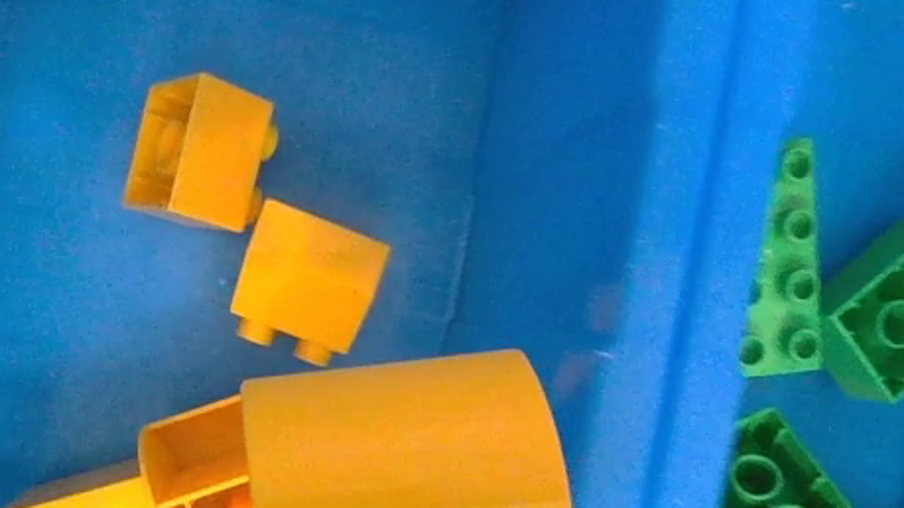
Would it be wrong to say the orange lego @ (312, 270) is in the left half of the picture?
no
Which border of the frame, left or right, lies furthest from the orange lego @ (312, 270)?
right
